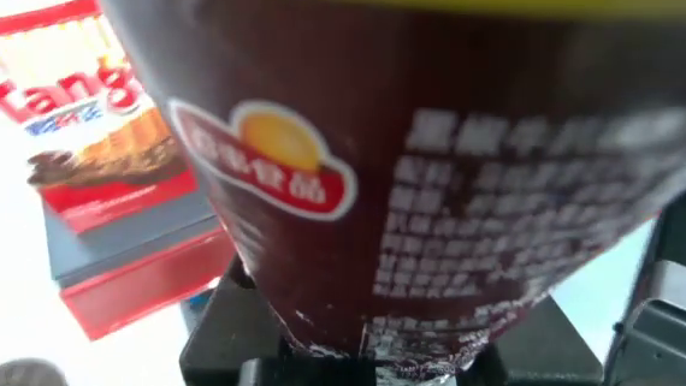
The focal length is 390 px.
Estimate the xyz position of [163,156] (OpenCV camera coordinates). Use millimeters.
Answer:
(-110, -22, 238)

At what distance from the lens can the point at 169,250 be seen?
0.250 meters

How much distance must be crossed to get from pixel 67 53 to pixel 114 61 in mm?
18

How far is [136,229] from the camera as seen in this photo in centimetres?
25.4

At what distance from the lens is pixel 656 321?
1.259 ft

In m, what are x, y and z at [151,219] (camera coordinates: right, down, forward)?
(-0.128, 0.018, 0.259)

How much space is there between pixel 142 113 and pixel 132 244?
9.0 centimetres

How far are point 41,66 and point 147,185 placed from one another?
0.097 m

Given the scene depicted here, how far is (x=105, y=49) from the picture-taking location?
6.81 inches

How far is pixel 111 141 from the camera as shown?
210mm

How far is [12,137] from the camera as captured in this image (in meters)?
0.180

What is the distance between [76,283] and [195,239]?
7.2 centimetres

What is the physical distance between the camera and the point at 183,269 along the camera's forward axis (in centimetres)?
25.8

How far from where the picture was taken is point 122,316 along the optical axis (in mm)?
247

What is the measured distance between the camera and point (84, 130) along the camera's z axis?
7.74 inches

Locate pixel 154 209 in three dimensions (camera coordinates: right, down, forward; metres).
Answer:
(-0.128, 0.011, 0.263)

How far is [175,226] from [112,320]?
70 mm
